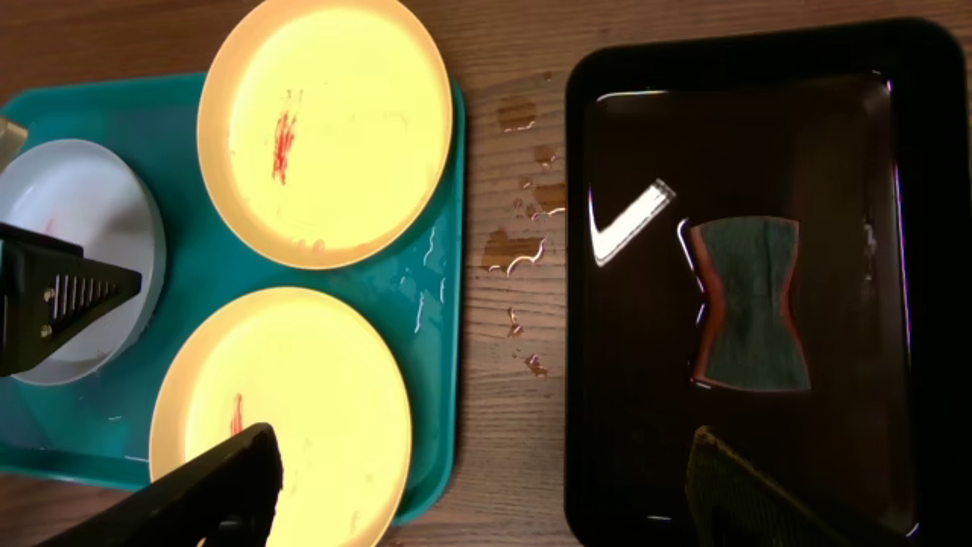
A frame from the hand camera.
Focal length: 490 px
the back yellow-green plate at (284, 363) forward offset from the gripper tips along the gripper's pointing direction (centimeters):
20
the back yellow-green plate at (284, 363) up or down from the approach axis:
down
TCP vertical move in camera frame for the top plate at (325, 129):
up
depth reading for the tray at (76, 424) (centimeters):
38
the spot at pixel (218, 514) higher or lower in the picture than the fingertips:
lower
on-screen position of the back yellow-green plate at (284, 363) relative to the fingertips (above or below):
above
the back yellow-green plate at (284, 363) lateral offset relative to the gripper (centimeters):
left: 13
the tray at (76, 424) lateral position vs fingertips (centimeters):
left: 32
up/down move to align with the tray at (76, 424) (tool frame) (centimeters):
down: 20
